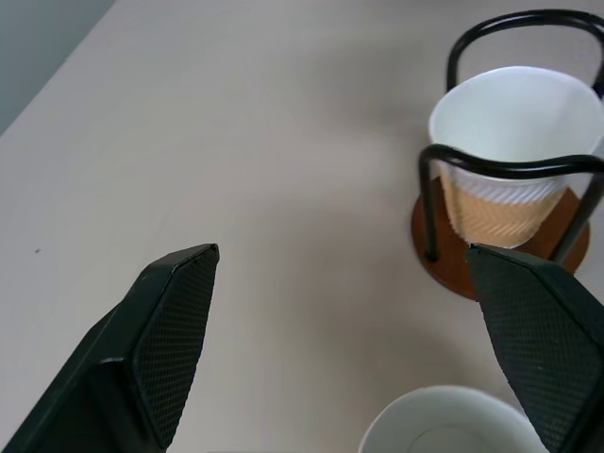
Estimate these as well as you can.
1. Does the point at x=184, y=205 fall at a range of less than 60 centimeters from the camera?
Yes
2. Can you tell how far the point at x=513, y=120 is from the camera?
19.9 centimeters
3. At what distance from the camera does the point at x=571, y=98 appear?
17.4 centimeters
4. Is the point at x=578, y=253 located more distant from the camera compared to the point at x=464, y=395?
Yes
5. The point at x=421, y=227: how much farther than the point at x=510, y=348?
18.2 centimeters
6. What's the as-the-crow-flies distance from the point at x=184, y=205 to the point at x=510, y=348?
32.0 centimeters
